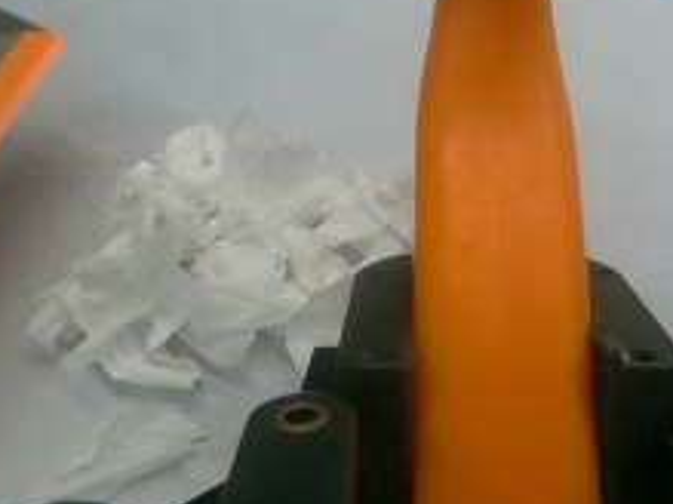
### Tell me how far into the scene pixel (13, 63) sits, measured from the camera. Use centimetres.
About 27.3 cm.

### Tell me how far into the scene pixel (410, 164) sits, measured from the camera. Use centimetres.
About 28.5 cm.

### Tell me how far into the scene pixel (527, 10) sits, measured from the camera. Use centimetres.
About 10.0 cm.

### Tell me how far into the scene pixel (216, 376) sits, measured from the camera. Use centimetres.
About 22.7 cm.

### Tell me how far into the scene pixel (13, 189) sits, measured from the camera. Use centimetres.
About 31.6 cm.

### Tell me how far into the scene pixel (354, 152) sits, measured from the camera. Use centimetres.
About 29.7 cm.

